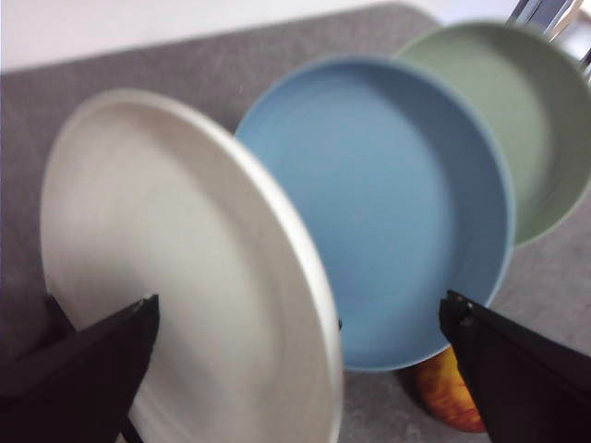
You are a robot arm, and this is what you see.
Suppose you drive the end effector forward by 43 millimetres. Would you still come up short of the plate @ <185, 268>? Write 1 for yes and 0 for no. 1
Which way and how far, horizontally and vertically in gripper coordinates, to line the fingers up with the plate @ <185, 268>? left: 59 millimetres; down: 25 millimetres
